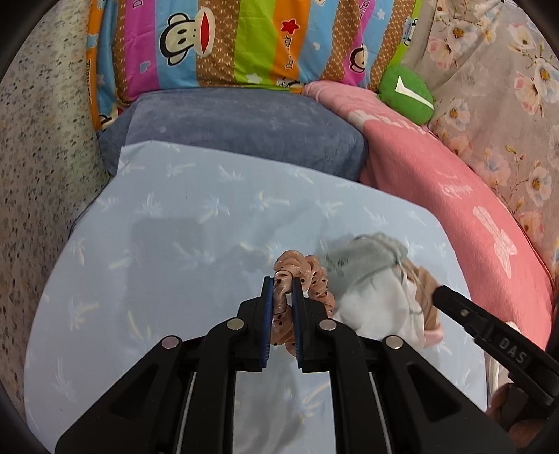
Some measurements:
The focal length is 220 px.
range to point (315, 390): 159 mm.
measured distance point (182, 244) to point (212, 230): 41 mm.
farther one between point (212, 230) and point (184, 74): Point (184, 74).
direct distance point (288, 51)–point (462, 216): 788 mm.
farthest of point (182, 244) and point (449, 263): Point (449, 263).
